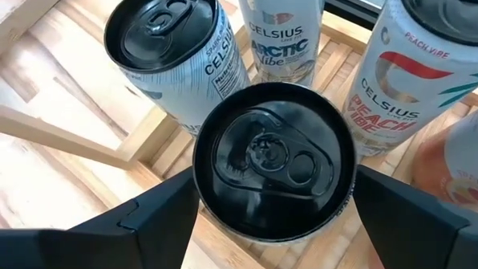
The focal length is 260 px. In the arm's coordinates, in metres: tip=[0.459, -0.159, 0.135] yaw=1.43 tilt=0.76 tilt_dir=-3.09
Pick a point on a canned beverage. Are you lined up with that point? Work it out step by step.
Canned beverage: pixel (275, 164)
Going straight down, the gripper lands at: (279, 174)
Offset right in the image ≈ 0.001 m
Offset up in the image ≈ -0.001 m
Image right, in the arm's axes = (cos(yaw), sin(yaw)) = (cos(1.43), sin(1.43)) = (0.140, 0.990)
Image up, in the arm's axes = (-sin(yaw), cos(yaw)) = (-0.990, 0.140)
Move = offset right × image right + offset up × image up = 0.001 × (0.140, 0.990) + (-0.001) × (-0.990, 0.140) = (0.001, 0.001) m
Goal = tip + move = (0.459, -0.159) + (0.001, 0.001) = (0.460, -0.158) m
Distance to move = √(0.001² + 0.001²) = 0.001 m
Lined up (within 0.02 m)? 0.001 < 0.02, so yes
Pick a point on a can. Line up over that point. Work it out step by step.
Can: pixel (172, 47)
Going straight down, the gripper lands at: (279, 174)
Offset right in the image ≈ -0.043 m
Offset up in the image ≈ 0.053 m
Image right, in the arm's axes = (cos(yaw), sin(yaw)) = (cos(1.43), sin(1.43)) = (0.140, 0.990)
Image up, in the arm's axes = (-sin(yaw), cos(yaw)) = (-0.990, 0.140)
Move = offset right × image right + offset up × image up = -0.043 × (0.140, 0.990) + 0.053 × (-0.990, 0.140) = (-0.058, -0.035) m
Goal = tip + move = (0.459, -0.159) + (-0.058, -0.035) = (0.401, -0.194) m
Distance to move = √((-0.058)² + (-0.035)²) = 0.068 m
Already lined up (within 0.02 m)? 0.068 ≥ 0.02, so no
